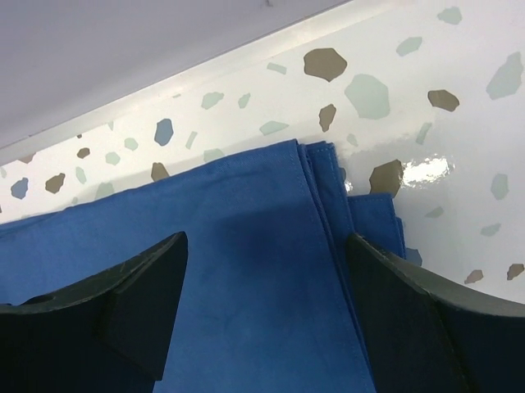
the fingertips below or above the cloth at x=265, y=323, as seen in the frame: above
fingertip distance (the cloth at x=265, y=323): 52 mm
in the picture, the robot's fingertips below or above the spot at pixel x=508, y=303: above
